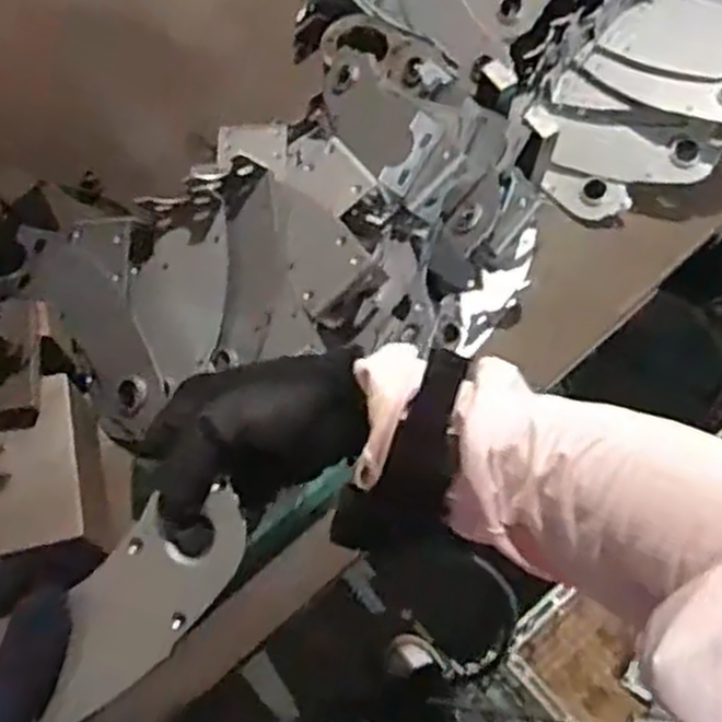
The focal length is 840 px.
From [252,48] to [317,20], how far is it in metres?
0.147

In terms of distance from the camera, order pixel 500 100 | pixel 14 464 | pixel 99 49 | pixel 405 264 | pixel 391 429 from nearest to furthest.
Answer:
pixel 391 429 < pixel 14 464 < pixel 405 264 < pixel 500 100 < pixel 99 49

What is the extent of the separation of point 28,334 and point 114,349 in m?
0.089

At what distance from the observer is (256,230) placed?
642 millimetres

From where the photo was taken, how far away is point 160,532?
0.398 metres

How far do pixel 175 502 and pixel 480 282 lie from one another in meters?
0.447

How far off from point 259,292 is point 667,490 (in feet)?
1.211

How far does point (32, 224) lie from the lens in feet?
2.129

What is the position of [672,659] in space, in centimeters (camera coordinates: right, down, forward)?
(11.3, 10.9, 30.8)

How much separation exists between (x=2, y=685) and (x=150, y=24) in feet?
2.585

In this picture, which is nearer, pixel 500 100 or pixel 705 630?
pixel 705 630

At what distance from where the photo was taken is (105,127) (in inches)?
38.08

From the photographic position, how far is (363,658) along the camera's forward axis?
4.421ft

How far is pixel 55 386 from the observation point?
56.7cm

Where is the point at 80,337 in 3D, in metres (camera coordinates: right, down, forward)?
(-0.222, -0.018, 0.656)

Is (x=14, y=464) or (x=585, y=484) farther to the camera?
(x=14, y=464)

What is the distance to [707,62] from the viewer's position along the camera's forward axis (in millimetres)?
744

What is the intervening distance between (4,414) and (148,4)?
1.985 ft

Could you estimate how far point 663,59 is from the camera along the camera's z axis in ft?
2.496

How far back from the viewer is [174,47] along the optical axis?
3.187 feet

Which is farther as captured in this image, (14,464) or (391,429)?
(14,464)

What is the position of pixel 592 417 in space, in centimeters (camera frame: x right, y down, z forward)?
(10.4, 2.5, 38.1)

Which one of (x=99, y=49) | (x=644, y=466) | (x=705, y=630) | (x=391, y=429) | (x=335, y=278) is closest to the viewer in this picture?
(x=705, y=630)
